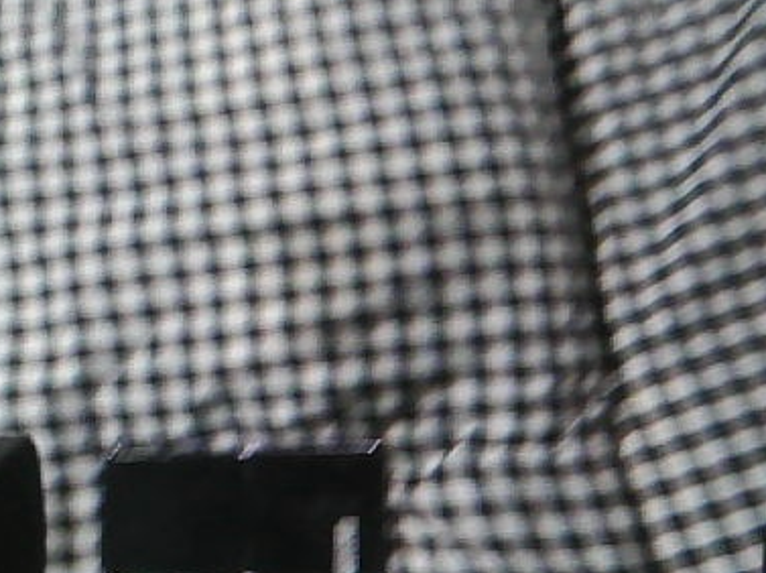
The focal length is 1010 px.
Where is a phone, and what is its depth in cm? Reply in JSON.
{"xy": [242, 517], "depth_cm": 56.5}
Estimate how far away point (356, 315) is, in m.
0.558
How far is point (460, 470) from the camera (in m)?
0.545
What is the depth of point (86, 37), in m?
0.638
